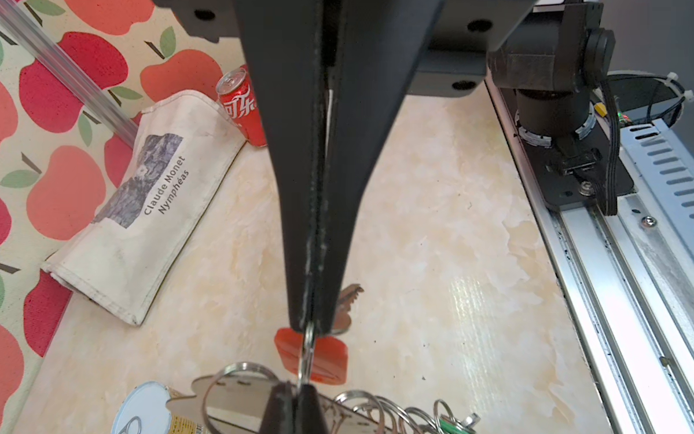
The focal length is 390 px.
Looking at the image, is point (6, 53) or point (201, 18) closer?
point (201, 18)

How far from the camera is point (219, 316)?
0.487 m

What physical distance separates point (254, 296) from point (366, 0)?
444mm

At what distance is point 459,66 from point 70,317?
0.709m

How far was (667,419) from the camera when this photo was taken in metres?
0.311

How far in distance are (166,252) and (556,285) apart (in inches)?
19.20

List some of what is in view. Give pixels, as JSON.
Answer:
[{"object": "red-tagged key", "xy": [322, 350]}, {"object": "keyring", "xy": [377, 431]}]

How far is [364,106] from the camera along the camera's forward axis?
0.272 feet

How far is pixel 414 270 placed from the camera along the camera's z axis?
42.6 centimetres

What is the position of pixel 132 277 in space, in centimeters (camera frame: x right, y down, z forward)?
(-30.8, 8.1, 52.6)

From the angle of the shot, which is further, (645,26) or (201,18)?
(645,26)

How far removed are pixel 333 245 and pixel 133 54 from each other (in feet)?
2.641

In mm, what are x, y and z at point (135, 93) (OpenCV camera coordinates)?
(-463, -252, 772)

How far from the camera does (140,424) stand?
377mm

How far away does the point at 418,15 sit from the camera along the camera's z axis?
78mm

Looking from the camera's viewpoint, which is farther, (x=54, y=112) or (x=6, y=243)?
(x=54, y=112)

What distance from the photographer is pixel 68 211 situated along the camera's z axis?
68.6 centimetres

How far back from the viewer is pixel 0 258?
56.6cm
